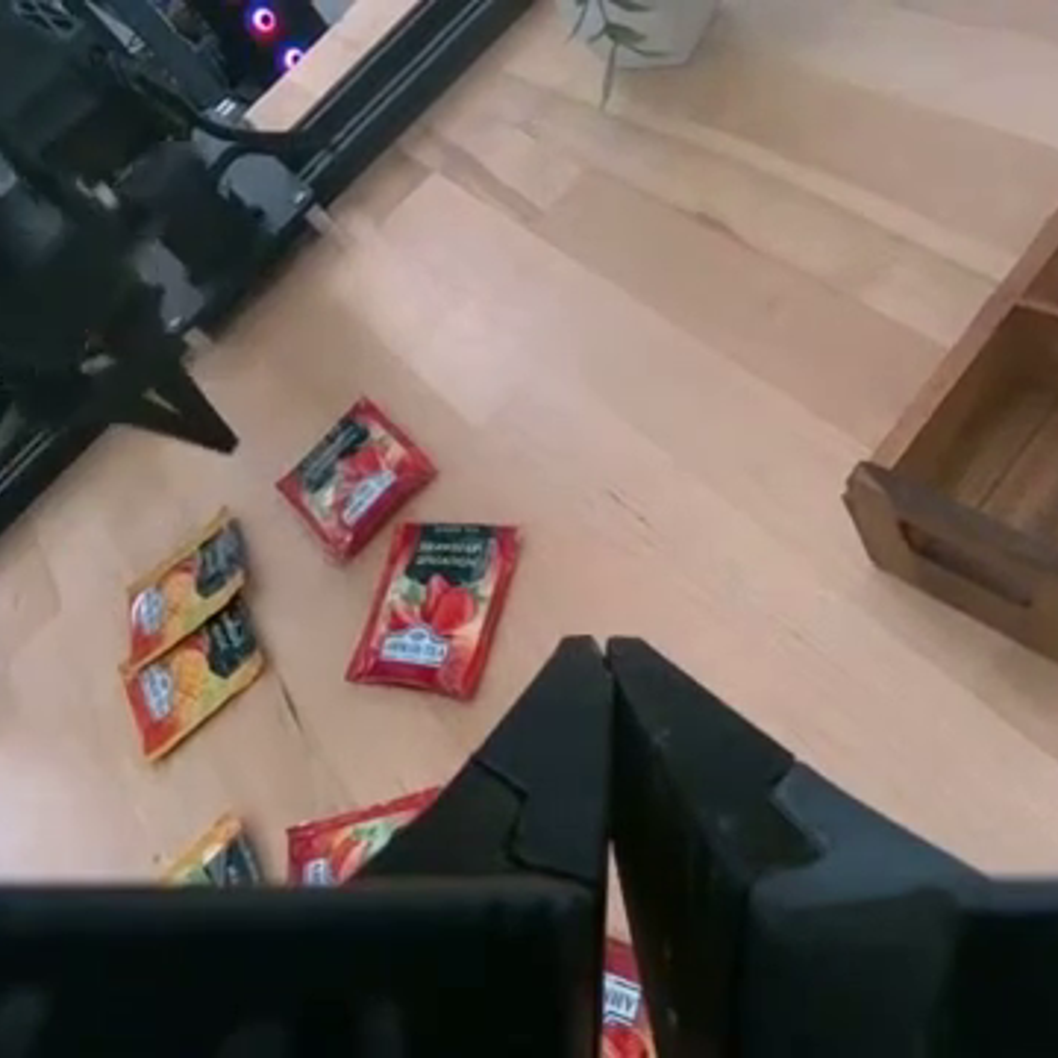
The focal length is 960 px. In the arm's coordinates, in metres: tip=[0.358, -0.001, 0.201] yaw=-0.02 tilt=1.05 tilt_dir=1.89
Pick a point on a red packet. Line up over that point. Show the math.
Red packet: pixel (451, 568)
Where the gripper would land: (955, 969)
Error right in the picture ≈ -0.163 m
Error up in the picture ≈ 0.169 m
Picture right, in the arm's axes = (cos(yaw), sin(yaw)) = (cos(-0.02), sin(-0.02)) = (1.000, -0.020)
Picture up, in the arm's axes = (-sin(yaw), cos(yaw)) = (0.020, 1.000)
Move = error right * picture right + error up * picture up = -0.163 * (1.000, -0.020) + 0.169 * (0.020, 1.000) = (-0.160, 0.172) m
New position = tip + move = (0.358, -0.001) + (-0.160, 0.172) = (0.198, 0.171) m
Distance to move = sqrt((-0.160)^2 + 0.172^2) = 0.235 m
Already lined up (within 0.02 m)? 0.235 >= 0.02, so no
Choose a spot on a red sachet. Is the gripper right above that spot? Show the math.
Red sachet: pixel (333, 841)
Where the gripper would land: (955, 969)
Error right in the picture ≈ -0.215 m
Error up in the picture ≈ 0.062 m
Picture right, in the arm's axes = (cos(yaw), sin(yaw)) = (cos(-0.02), sin(-0.02)) = (1.000, -0.020)
Picture up, in the arm's axes = (-sin(yaw), cos(yaw)) = (0.020, 1.000)
Move = error right * picture right + error up * picture up = -0.215 * (1.000, -0.020) + 0.062 * (0.020, 1.000) = (-0.214, 0.066) m
New position = tip + move = (0.358, -0.001) + (-0.214, 0.066) = (0.144, 0.065) m
Distance to move = sqrt((-0.214)^2 + 0.066^2) = 0.224 m
Lined up (within 0.02 m)? 0.224 >= 0.02, so no
